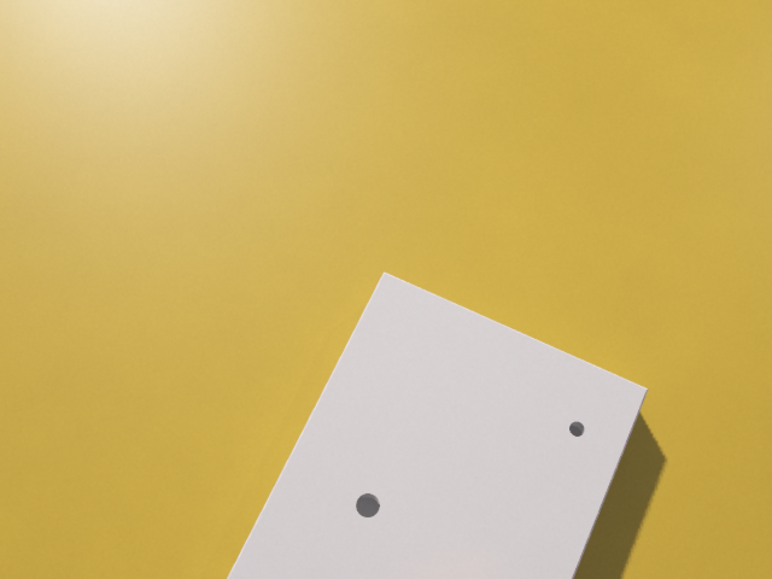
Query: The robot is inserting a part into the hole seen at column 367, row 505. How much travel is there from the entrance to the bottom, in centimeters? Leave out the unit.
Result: 0.6
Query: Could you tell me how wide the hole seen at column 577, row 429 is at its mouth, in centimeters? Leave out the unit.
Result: 0.4
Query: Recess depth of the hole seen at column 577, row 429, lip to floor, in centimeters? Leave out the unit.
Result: 0.5
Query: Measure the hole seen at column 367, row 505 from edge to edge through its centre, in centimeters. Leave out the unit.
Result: 0.6
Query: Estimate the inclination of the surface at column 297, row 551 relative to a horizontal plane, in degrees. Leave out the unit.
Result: 0
